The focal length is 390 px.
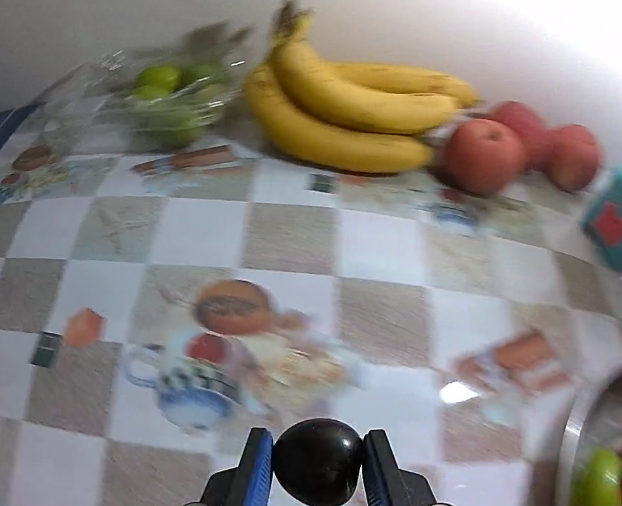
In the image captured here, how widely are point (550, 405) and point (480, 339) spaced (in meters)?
0.07

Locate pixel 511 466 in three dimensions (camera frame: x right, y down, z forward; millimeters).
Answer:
(131, 131, 198)

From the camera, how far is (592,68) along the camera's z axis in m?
0.35

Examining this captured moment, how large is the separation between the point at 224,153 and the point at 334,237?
13.6 centimetres

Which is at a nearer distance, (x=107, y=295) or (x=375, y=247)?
(x=107, y=295)

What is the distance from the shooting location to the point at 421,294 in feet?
0.88

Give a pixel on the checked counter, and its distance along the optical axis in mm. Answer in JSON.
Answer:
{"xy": [205, 233], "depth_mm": 281}

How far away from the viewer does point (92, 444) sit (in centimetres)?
18.3

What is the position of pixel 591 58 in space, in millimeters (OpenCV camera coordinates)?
(331, -263, 343)

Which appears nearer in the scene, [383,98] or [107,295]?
[107,295]

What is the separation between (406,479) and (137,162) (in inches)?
13.25

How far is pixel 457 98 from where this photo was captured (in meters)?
0.34

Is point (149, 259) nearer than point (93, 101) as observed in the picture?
Yes

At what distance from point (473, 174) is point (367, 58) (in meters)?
0.17

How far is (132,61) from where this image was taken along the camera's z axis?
378 millimetres

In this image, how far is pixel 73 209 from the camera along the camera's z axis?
0.939 ft

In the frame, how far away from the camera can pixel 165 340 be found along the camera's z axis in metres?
0.23

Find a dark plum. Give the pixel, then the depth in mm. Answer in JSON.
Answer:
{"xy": [319, 471], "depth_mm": 100}

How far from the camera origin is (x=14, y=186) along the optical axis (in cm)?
30.5
